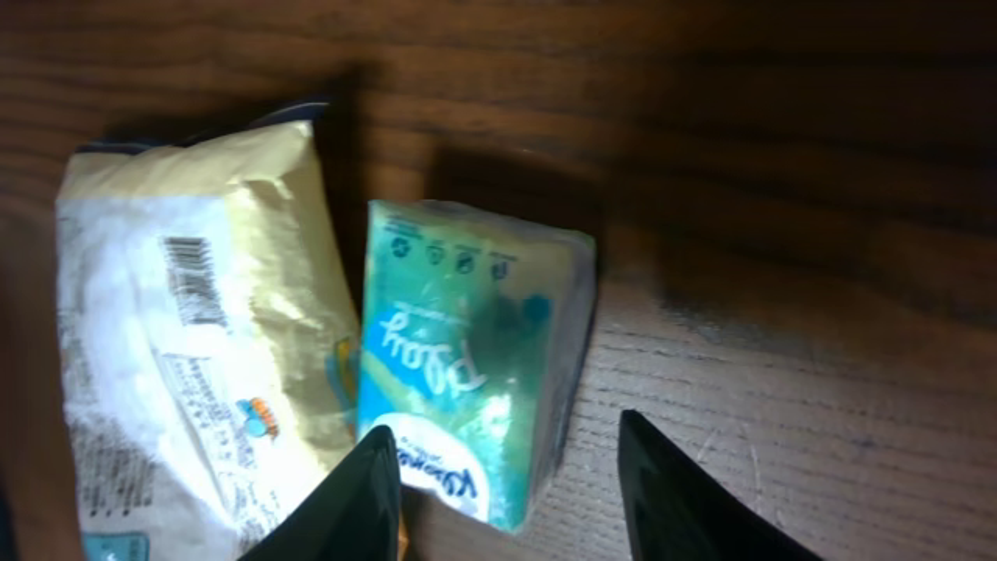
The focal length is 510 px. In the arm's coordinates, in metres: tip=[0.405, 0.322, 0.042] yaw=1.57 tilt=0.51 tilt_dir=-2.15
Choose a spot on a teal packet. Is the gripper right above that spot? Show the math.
Teal packet: pixel (479, 287)
Going straight down, the gripper lands at: (527, 427)
Error right in the image ≈ -0.010 m
Error up in the image ≈ 0.030 m
Image right, in the arm's axes = (cos(yaw), sin(yaw)) = (cos(1.57), sin(1.57)) = (0.001, 1.000)
Image up, in the arm's axes = (-sin(yaw), cos(yaw)) = (-1.000, 0.001)
Move = error right × image right + error up × image up = -0.010 × (0.001, 1.000) + 0.030 × (-1.000, 0.001) = (-0.030, -0.010) m
Goal = tip + move = (0.405, 0.322) + (-0.030, -0.010) = (0.375, 0.312) m
Length of the move = √((-0.030)² + (-0.010)²) = 0.032 m
Lined up (within 0.02 m)? 0.032 ≥ 0.02, so no
